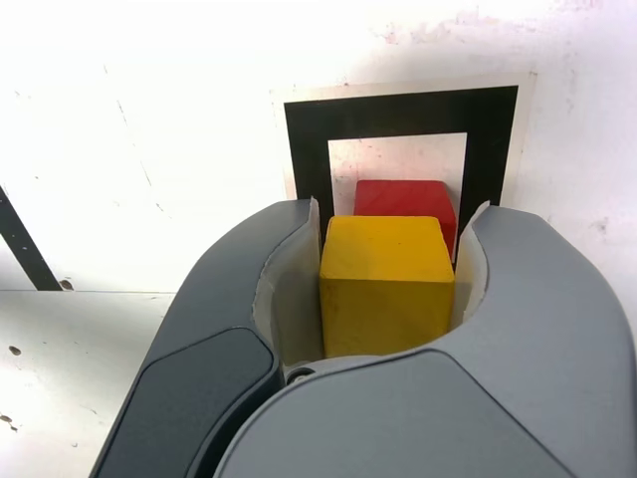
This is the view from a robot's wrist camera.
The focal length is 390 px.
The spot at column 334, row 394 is 139 mm above the work surface.
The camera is 174 mm above the work surface.
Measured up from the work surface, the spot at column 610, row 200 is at 0 mm.
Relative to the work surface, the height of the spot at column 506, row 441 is 144 mm.
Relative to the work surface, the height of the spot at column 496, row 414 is 140 mm.
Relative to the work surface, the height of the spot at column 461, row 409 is 140 mm.
